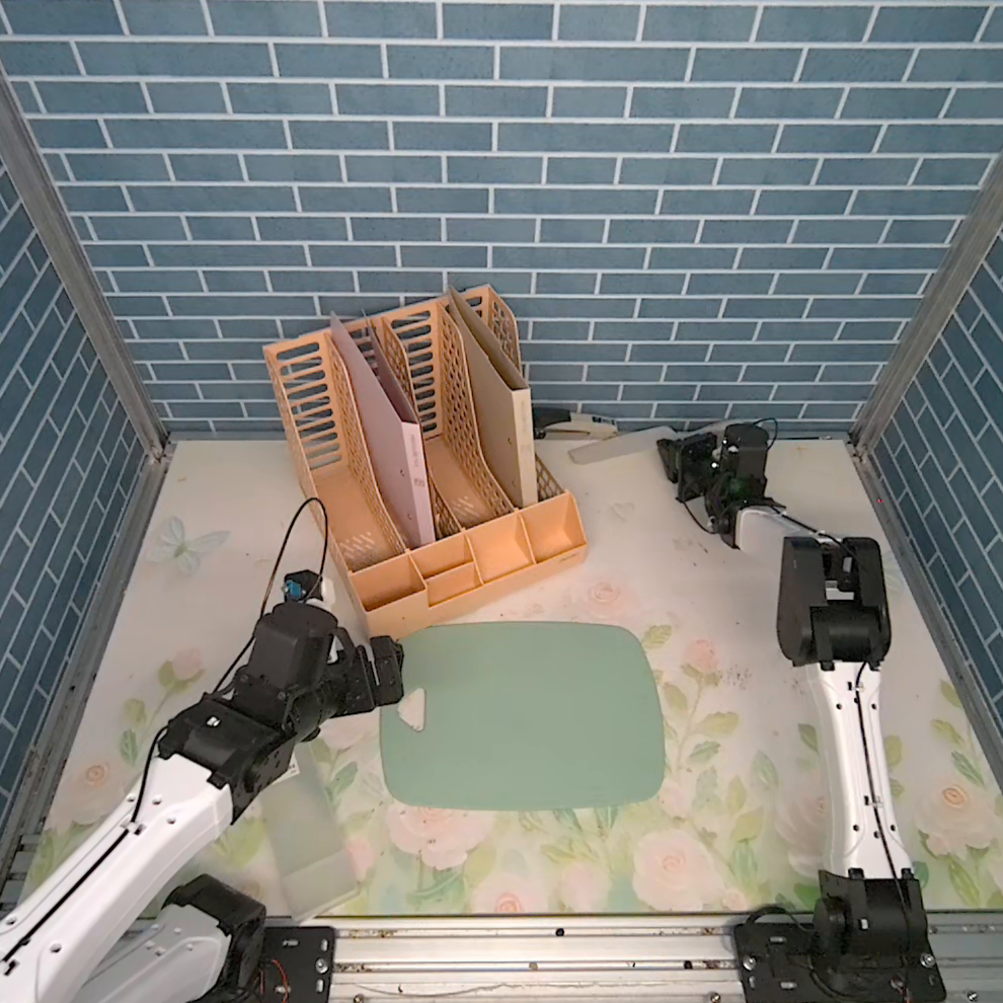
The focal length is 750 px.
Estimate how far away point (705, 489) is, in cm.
107.0
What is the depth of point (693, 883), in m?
0.81
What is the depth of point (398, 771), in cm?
89.3
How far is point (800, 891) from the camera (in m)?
0.81
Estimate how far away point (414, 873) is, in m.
0.81
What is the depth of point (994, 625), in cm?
97.2
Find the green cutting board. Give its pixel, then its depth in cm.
(521, 717), 92.3 cm
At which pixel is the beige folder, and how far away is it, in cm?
(509, 396), 86.7 cm
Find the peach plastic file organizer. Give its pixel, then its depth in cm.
(411, 427), 82.5 cm
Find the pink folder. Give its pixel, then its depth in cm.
(395, 438), 83.4 cm
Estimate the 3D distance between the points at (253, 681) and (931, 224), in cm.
101.0
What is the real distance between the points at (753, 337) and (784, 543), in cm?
46.4
